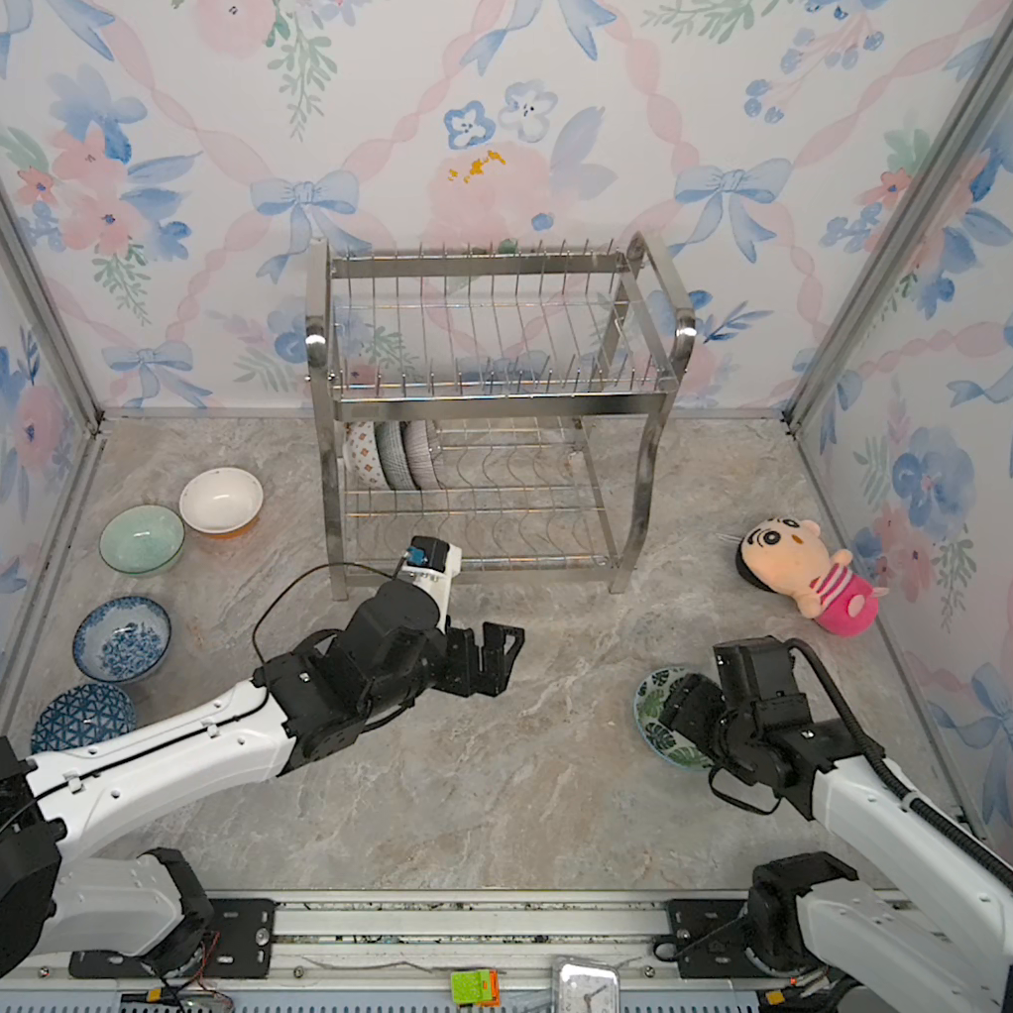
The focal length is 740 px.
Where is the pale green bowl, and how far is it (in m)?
(138, 539), 1.039 m
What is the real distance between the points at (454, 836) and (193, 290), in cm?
81.4
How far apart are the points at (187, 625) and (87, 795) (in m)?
0.55
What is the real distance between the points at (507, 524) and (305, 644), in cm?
52.6
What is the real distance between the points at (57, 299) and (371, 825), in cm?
85.3
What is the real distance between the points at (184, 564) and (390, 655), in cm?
53.5
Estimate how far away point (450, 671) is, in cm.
69.7
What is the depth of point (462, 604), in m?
1.01
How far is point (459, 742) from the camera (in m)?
0.89
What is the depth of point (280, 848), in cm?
81.2
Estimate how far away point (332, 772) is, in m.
0.87
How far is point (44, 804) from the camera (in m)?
0.44
